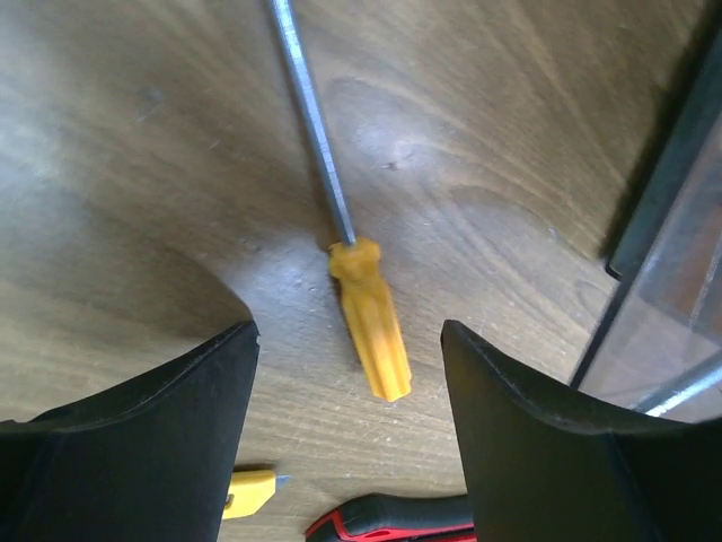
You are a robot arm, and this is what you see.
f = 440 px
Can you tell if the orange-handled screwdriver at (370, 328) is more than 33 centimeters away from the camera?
No
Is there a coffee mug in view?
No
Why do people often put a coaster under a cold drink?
It keeps moisture from the glass from marking the furniture.
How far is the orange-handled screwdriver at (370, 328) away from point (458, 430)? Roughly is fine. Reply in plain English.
The Euclidean distance from the orange-handled screwdriver at (370, 328) to point (458, 430) measures 5 centimeters.
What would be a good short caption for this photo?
Gripper above a screwdriver on wood
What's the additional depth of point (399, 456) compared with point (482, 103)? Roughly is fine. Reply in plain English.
The range offset of point (399, 456) beyond point (482, 103) is 8 centimeters.
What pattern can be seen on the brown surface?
Wood grain
